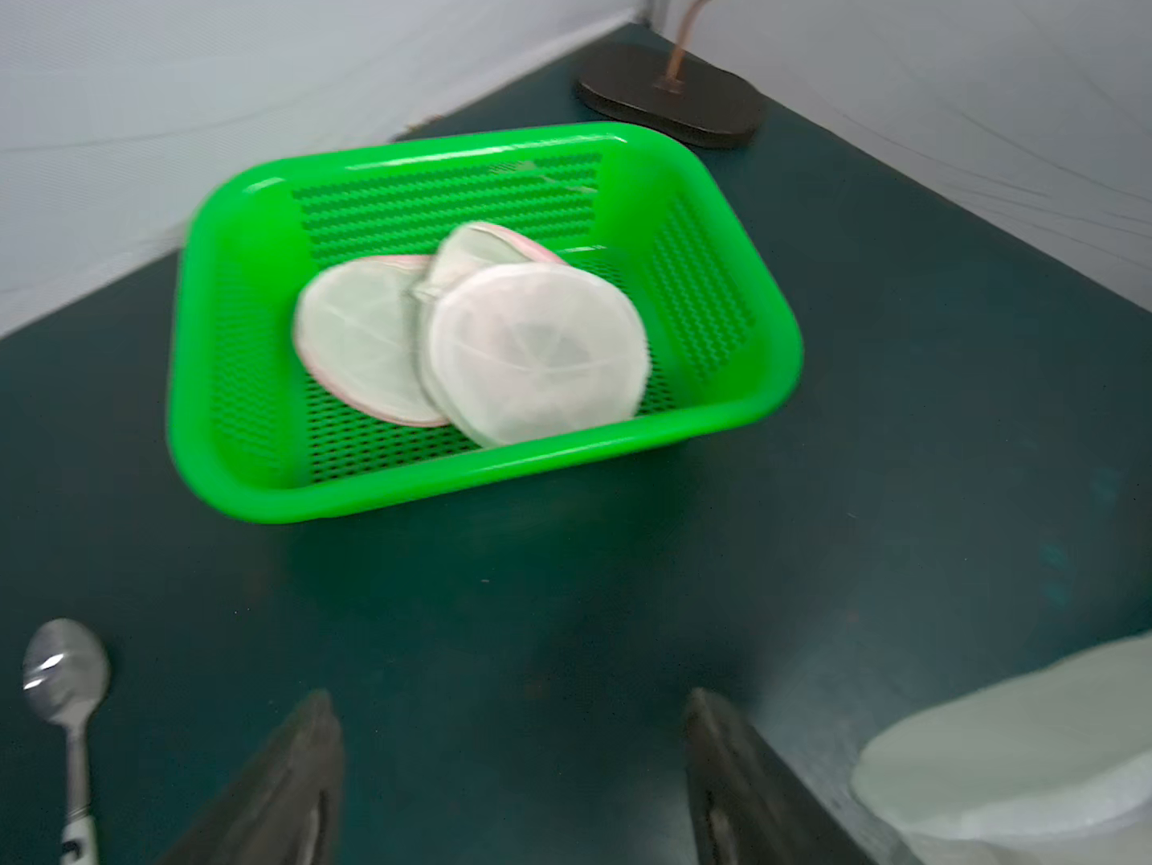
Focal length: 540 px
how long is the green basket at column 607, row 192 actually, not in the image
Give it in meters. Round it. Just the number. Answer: 0.37
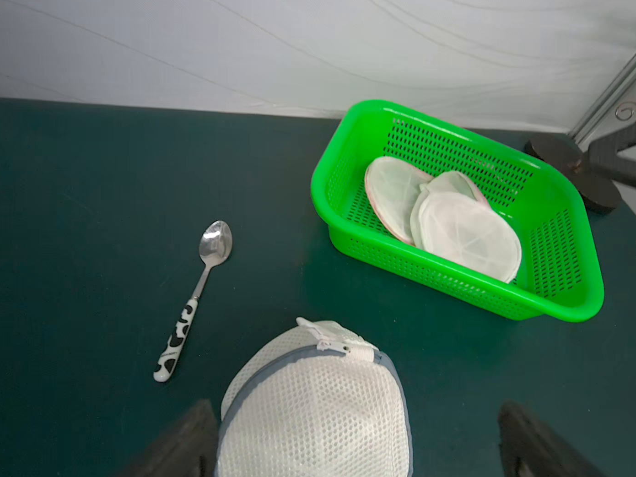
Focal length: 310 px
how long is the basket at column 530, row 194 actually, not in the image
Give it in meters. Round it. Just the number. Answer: 0.37
